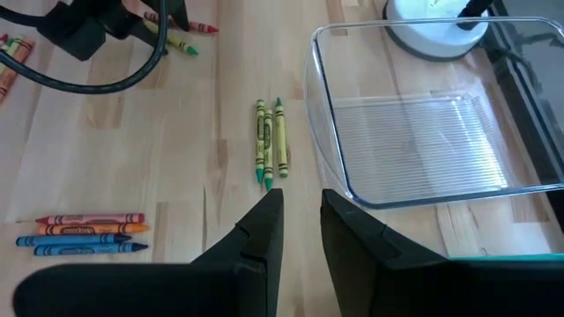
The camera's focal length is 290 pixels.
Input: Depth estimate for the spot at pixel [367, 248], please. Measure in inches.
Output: Seen from the camera, the spot at pixel [367, 248] lies at a depth of 2.6 inches.
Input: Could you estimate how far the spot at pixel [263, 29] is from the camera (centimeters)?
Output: The z-distance from the camera to the spot at pixel [263, 29] is 36.1 centimeters.
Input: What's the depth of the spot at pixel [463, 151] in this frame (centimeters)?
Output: The range from the camera to the spot at pixel [463, 151] is 31.6 centimeters.
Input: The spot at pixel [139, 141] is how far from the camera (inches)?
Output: Measured from the camera, the spot at pixel [139, 141] is 11.5 inches away.
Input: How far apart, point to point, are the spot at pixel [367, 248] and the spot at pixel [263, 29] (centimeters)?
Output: The actual distance between the spot at pixel [367, 248] and the spot at pixel [263, 29] is close to 34.9 centimeters.
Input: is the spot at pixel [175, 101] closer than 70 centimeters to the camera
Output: Yes
